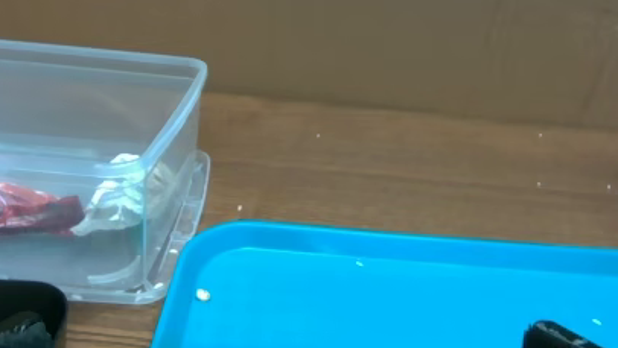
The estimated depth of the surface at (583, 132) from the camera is 61 centimetres.
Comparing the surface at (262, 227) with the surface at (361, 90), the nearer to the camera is the surface at (262, 227).
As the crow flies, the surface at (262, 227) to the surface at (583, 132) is 46 centimetres.
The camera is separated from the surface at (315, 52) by 59 centimetres.
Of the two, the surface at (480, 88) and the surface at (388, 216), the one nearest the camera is the surface at (388, 216).
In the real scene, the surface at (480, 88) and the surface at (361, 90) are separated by 14 centimetres, point to point.
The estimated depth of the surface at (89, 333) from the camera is 29 centimetres.
